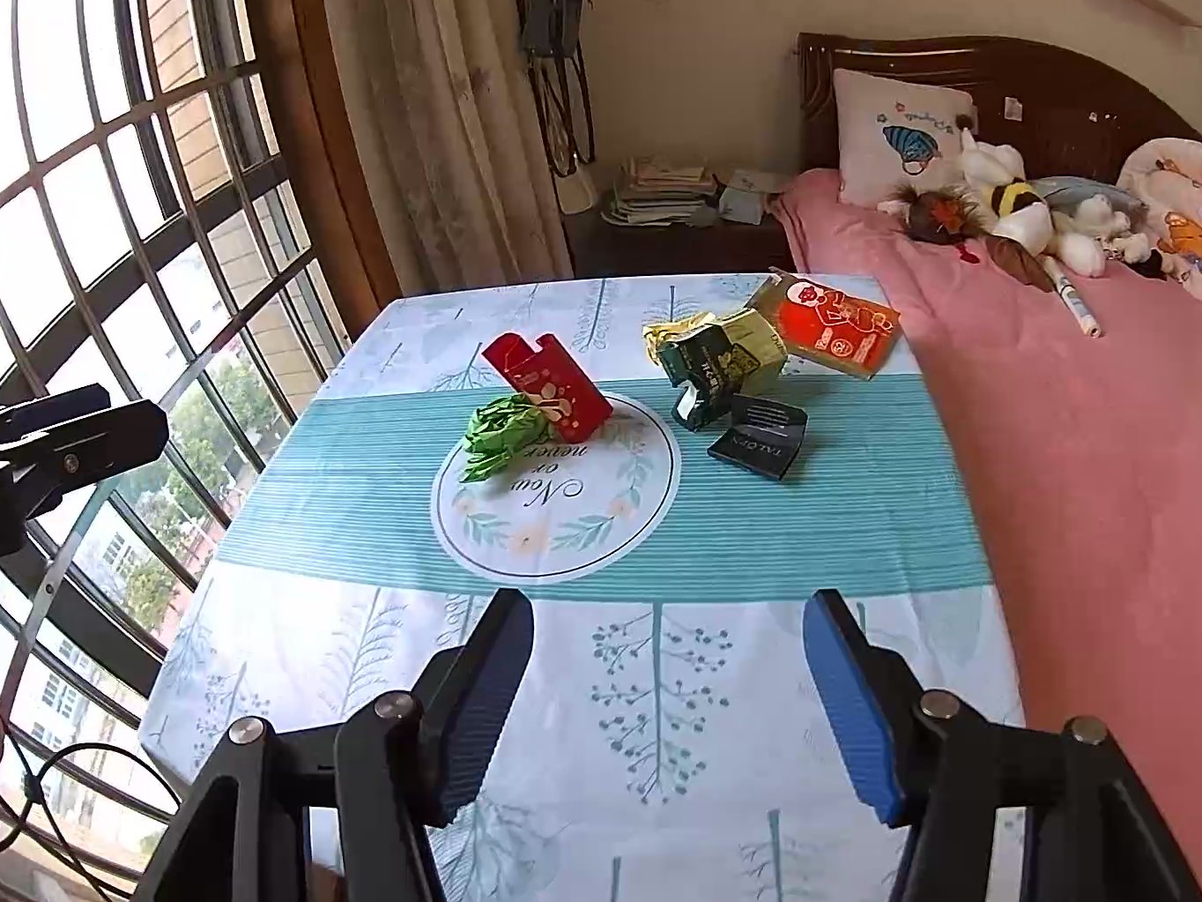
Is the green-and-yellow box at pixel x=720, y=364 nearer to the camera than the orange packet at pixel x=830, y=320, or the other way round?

green-and-yellow box

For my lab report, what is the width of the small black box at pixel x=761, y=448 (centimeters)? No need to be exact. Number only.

6

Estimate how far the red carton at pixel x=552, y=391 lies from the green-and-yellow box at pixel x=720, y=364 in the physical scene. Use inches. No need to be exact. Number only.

5

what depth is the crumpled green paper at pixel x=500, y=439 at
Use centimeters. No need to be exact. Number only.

43

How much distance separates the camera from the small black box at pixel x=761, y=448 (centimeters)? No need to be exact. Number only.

42

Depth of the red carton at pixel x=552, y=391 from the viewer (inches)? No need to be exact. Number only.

17

